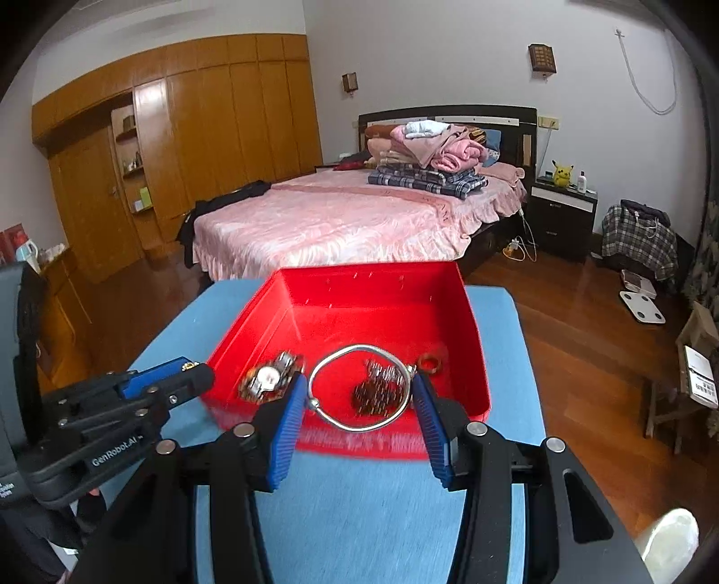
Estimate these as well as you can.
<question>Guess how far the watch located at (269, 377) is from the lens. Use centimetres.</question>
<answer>27.5 cm</answer>
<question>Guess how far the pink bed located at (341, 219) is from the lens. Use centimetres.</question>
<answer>94.5 cm</answer>
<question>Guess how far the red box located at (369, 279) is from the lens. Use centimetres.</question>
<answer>37.2 cm</answer>
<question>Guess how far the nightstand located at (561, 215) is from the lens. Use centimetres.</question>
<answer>137.7 cm</answer>
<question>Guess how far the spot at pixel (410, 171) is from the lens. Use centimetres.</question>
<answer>128.0 cm</answer>
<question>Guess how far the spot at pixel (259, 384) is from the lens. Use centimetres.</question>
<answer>26.8 cm</answer>
